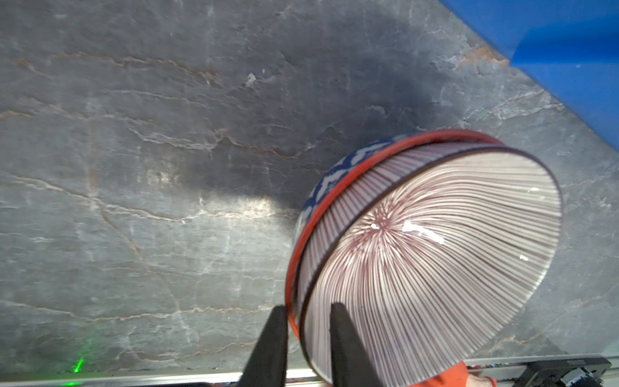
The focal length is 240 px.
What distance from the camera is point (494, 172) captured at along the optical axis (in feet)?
0.317

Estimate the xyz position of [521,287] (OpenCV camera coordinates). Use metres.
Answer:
(0.100, 0.041, 0.117)

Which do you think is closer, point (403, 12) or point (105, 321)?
point (403, 12)

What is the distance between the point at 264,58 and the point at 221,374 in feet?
0.697

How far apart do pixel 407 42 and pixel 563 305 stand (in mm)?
357

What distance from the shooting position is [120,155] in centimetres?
11.1

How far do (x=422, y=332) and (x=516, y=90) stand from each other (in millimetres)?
151

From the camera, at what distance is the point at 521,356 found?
0.319 m

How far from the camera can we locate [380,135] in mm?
142

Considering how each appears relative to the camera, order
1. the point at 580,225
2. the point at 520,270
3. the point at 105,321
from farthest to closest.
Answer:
the point at 580,225 > the point at 105,321 > the point at 520,270

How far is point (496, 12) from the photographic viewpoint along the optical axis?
0.108 metres

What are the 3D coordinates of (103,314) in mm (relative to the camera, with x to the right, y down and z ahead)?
(-123, 67, 143)

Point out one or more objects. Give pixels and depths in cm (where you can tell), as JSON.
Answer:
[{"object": "pink-striped bowl", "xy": [428, 261], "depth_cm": 14.2}, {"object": "blue zigzag bowl", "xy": [327, 189]}]

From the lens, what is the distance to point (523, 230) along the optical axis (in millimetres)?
108

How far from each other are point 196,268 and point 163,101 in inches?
3.59

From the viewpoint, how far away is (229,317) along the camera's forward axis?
16.9 cm

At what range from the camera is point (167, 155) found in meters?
0.117
